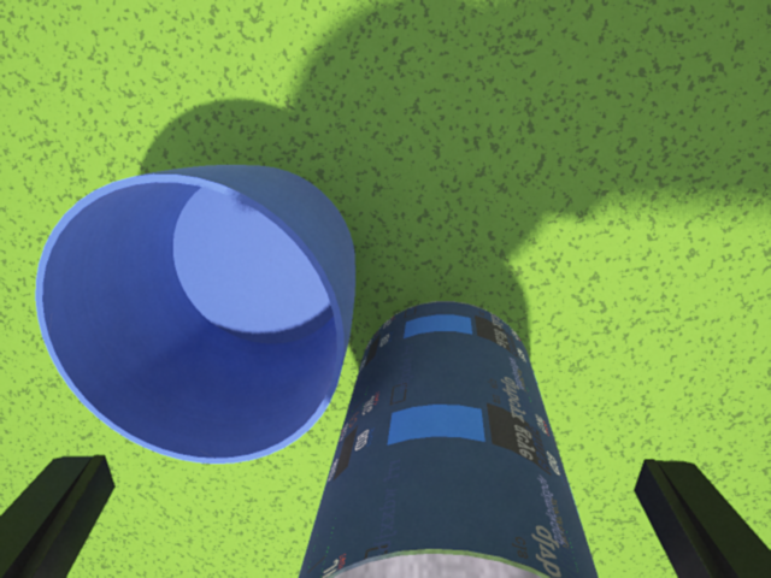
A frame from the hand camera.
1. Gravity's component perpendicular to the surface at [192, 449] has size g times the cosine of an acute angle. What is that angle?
87 deg
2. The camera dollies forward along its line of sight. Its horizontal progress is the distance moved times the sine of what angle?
22 deg
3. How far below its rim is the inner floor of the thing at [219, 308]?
61 mm
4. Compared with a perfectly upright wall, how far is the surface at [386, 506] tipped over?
0 deg
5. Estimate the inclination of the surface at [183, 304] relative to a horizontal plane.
80 deg
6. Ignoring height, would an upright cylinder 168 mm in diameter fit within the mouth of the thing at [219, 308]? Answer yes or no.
No
